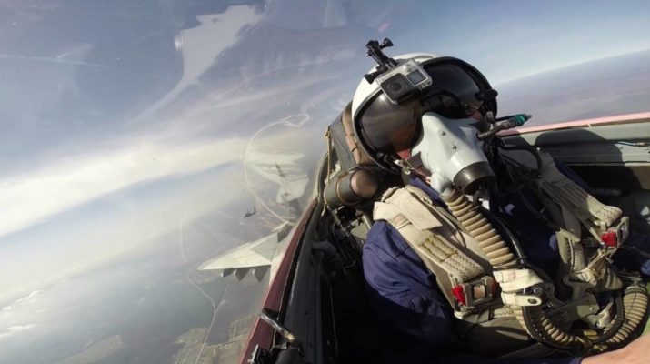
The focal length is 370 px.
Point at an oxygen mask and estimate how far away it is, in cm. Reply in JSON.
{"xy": [451, 155], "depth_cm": 59.6}
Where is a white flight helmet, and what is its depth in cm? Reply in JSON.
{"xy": [405, 116], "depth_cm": 67.6}
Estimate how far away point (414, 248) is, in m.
0.620
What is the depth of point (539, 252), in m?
0.651
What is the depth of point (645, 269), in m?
0.752
